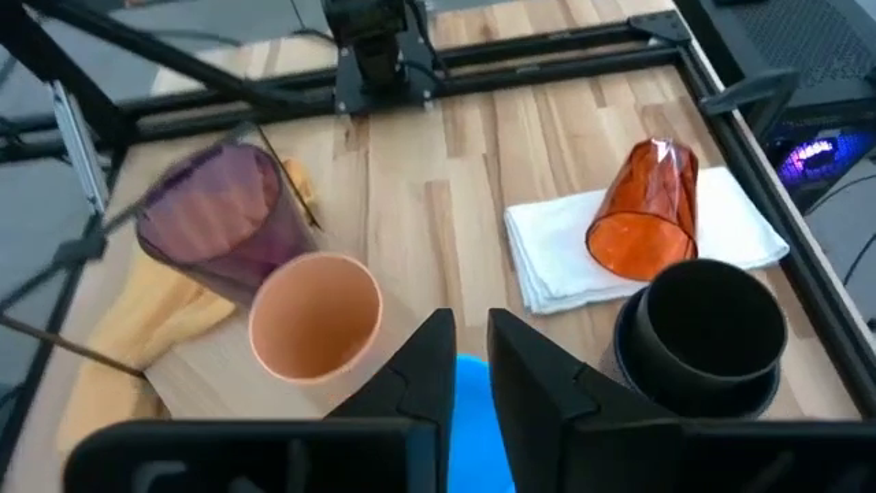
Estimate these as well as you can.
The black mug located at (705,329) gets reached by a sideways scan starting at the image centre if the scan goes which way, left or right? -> right
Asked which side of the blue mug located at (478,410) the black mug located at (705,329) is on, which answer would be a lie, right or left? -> left
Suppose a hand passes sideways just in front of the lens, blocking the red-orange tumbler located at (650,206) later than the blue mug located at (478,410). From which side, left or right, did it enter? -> left
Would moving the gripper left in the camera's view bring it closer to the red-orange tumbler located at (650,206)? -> no
